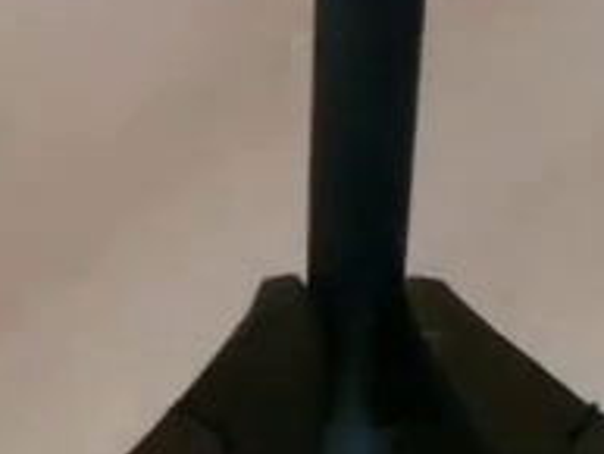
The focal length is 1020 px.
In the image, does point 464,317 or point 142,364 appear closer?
point 464,317

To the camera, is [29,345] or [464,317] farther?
[29,345]

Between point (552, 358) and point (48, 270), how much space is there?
0.396 ft

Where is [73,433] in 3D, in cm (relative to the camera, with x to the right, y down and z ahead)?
(-5.8, 5.2, 25.7)

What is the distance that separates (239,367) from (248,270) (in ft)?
0.51

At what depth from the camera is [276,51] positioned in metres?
0.21

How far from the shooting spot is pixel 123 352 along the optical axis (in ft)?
0.81

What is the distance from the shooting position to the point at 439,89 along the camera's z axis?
0.22 m

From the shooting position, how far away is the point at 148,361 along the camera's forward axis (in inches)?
9.72

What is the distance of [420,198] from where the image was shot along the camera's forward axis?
0.23 metres

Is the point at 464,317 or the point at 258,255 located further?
the point at 258,255

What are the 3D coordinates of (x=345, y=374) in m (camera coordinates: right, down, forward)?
(0.004, 0.014, 0.100)

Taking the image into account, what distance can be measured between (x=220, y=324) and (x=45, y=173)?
0.06m

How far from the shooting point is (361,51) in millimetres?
92

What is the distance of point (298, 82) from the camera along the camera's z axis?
215mm

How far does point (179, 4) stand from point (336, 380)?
0.419ft

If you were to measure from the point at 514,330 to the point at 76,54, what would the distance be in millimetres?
119

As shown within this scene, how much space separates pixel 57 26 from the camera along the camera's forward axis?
0.21 meters

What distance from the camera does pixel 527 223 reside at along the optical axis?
23.0 cm

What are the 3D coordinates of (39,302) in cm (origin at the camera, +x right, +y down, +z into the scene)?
(-6.3, 1.8, 24.0)

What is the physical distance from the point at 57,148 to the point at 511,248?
4.11 inches
